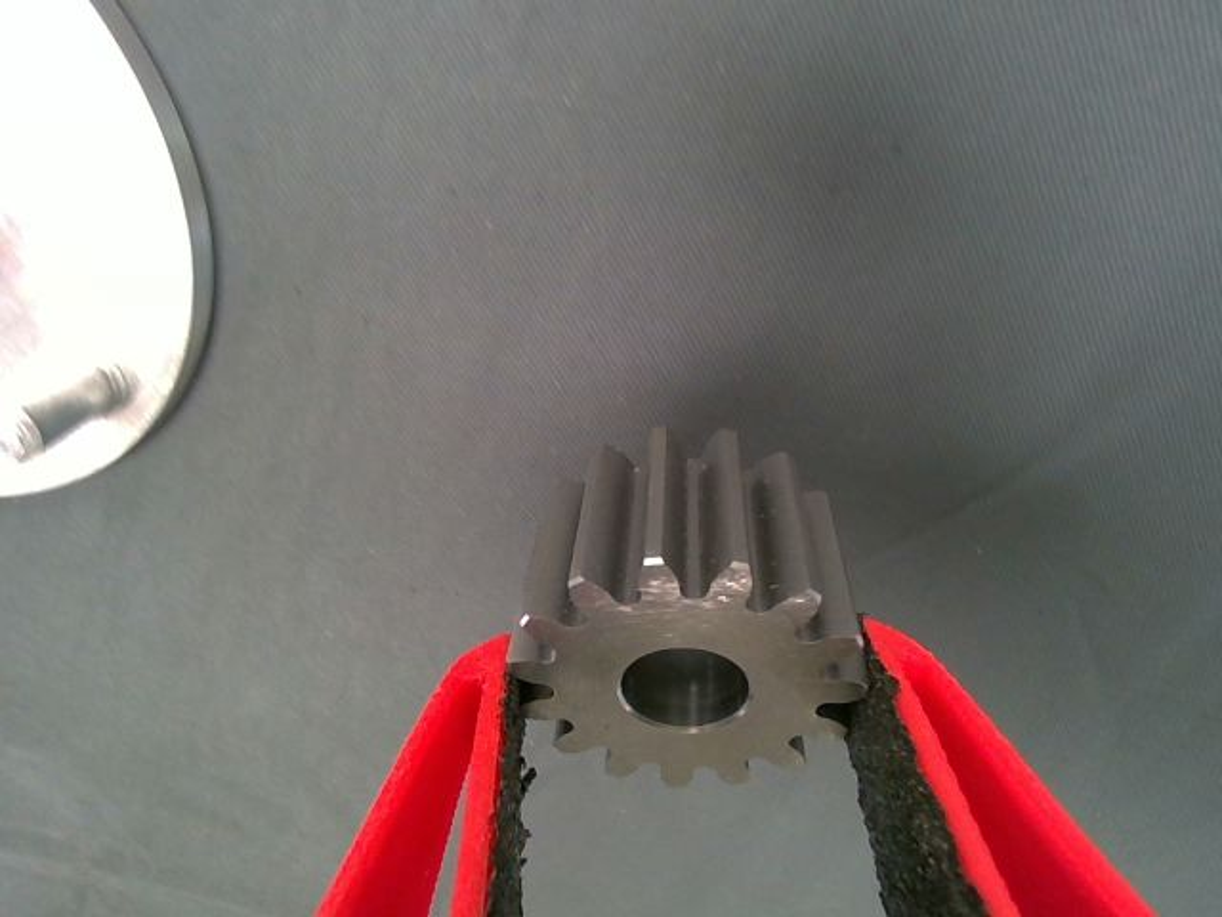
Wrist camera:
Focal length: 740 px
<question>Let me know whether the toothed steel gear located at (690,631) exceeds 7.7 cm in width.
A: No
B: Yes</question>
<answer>A</answer>
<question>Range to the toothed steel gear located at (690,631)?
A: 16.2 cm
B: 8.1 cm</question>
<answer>B</answer>
